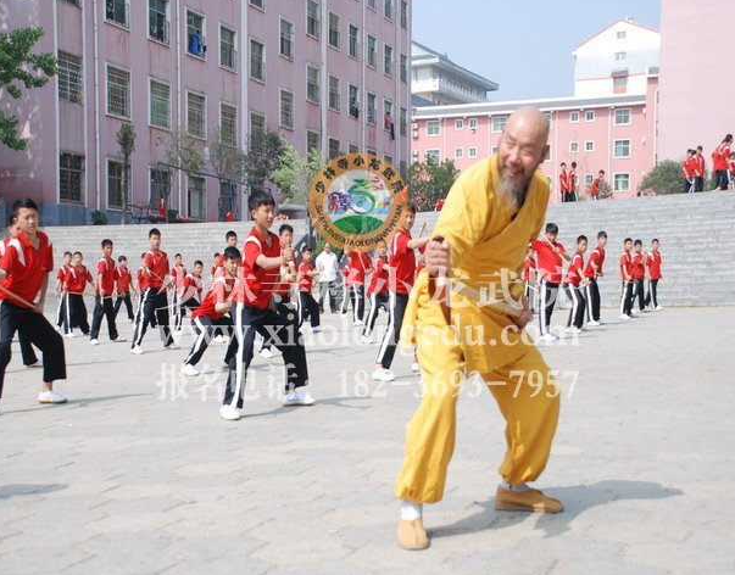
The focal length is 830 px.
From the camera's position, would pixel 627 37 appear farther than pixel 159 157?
Yes

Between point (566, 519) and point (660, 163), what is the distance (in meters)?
51.6

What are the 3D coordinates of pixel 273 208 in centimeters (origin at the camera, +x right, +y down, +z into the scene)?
(-77, -65, 686)

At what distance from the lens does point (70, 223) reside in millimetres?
28410

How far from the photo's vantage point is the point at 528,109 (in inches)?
144

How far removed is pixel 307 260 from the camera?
18781 millimetres

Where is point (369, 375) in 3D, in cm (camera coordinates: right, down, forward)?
(3, 99, 934)

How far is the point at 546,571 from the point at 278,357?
8.38m

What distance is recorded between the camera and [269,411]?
278 inches

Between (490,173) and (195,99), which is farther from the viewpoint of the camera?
(195,99)

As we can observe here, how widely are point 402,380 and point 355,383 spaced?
0.52 m

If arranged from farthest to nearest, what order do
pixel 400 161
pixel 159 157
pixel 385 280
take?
1. pixel 400 161
2. pixel 159 157
3. pixel 385 280

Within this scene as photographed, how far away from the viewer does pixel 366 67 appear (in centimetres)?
4517

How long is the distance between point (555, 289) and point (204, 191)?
22.7m

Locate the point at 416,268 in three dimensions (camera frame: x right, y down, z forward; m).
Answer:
(0.56, -0.22, 9.59)

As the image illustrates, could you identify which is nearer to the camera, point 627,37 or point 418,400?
point 418,400

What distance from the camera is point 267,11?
37798 mm

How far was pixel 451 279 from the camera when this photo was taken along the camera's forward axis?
3683 millimetres

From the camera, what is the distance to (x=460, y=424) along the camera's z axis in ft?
20.4

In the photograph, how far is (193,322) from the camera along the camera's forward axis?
34.0ft

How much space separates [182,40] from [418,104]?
46037mm

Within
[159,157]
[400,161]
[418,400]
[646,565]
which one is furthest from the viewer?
[400,161]

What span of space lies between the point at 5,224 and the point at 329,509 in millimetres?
26438
